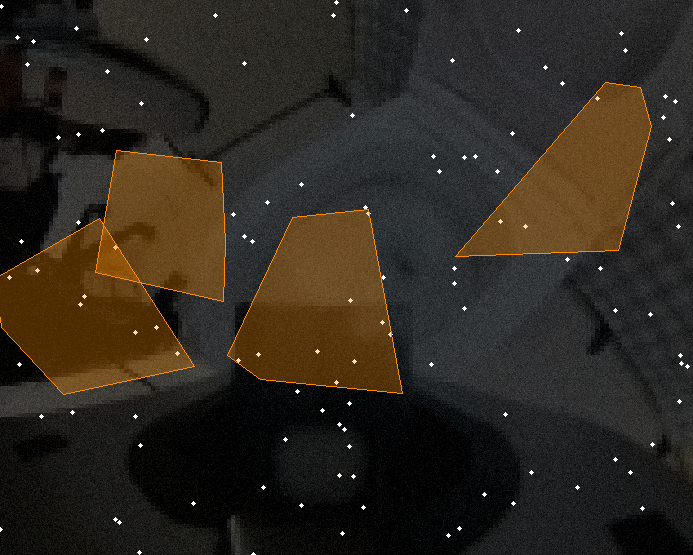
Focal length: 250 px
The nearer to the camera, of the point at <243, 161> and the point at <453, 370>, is the point at <453, 370>.
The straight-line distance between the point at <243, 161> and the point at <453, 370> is 95.6 cm.
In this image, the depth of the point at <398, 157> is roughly 37.8 cm.
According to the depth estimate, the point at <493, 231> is 32.7 cm from the camera.
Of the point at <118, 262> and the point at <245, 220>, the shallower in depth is the point at <245, 220>.
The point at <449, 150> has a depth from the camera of 33.4 cm.
